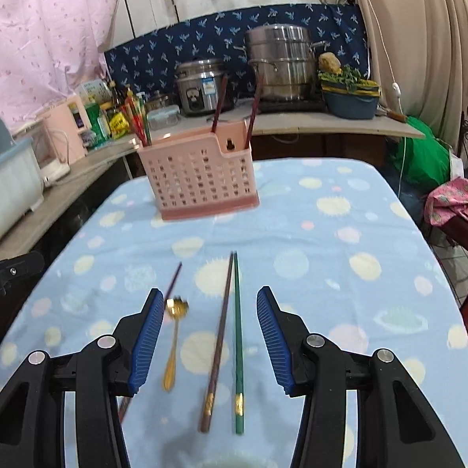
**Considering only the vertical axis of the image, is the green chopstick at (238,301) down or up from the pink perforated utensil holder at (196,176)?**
Down

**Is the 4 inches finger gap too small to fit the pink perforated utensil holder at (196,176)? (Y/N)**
Y

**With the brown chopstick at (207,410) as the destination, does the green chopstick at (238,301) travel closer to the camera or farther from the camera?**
Closer

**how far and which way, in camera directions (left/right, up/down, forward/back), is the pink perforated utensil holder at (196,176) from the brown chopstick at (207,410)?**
0.8 inches to the left, then 10.2 inches up, then 8.3 inches forward

